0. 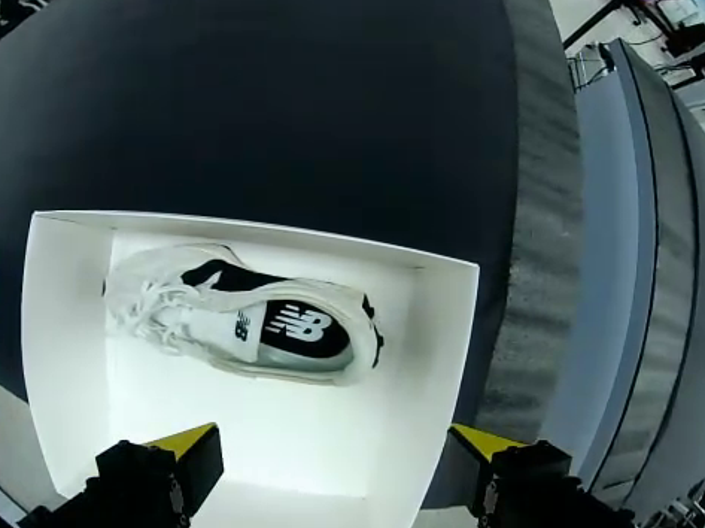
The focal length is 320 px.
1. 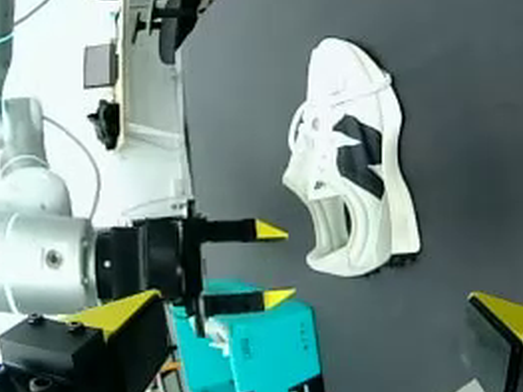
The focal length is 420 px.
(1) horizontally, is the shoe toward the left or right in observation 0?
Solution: Left.
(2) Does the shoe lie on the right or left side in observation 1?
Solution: Right.
